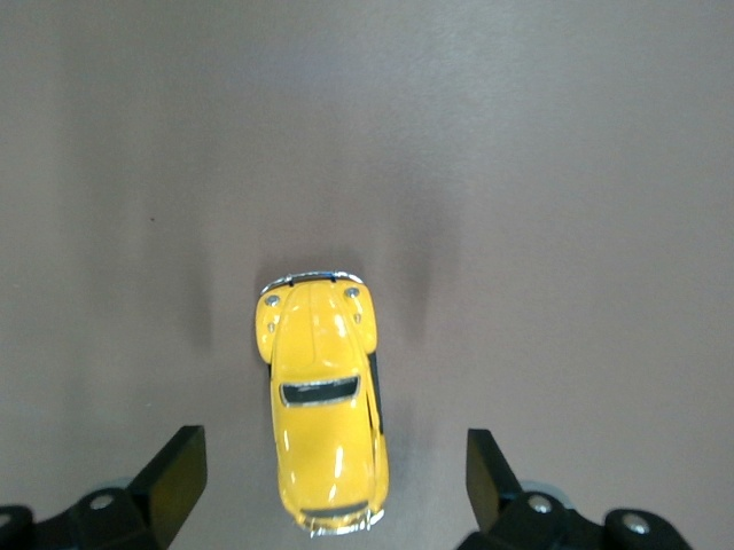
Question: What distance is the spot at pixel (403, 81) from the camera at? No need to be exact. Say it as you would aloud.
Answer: Seven inches

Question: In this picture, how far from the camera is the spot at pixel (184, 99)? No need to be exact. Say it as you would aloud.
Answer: Seven inches

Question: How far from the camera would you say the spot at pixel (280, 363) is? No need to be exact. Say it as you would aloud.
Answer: Six inches

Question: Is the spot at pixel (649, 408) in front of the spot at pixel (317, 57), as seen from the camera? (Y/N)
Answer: N

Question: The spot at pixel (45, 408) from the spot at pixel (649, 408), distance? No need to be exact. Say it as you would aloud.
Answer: Ten inches

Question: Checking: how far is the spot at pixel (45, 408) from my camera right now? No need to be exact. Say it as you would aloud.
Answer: Seven inches

